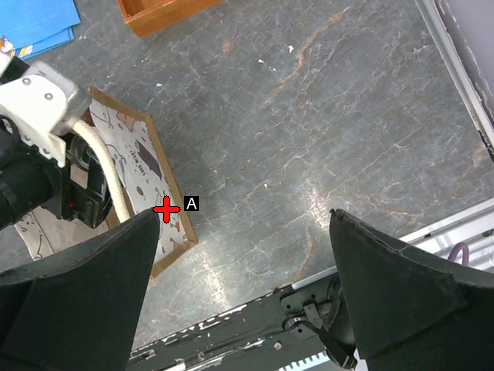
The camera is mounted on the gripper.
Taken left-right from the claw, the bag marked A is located 4.1in left.
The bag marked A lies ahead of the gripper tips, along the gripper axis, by 5.9in.
